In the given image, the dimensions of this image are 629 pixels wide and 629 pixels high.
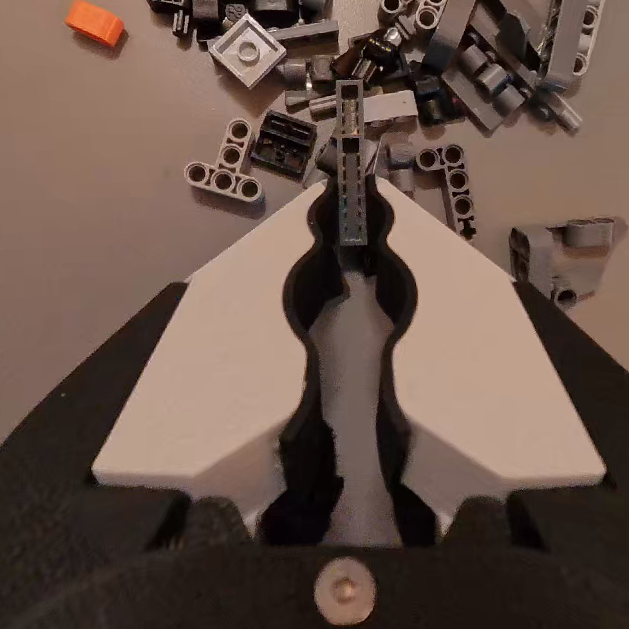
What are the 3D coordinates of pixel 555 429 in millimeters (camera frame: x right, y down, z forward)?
(33, 15, 70)

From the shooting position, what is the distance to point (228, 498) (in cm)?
7.1

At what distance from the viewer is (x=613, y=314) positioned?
160 mm

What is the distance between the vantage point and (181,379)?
8.0 centimetres

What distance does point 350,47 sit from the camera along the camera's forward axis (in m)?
0.151

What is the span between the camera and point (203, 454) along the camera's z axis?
0.070 m

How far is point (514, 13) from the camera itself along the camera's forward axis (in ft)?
0.437

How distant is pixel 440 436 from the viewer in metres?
0.070

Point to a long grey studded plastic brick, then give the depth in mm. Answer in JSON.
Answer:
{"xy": [351, 163], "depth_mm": 149}

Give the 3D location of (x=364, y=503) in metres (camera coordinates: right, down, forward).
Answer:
(0.017, 0.054, 0.167)

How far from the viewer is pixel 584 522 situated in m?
0.061
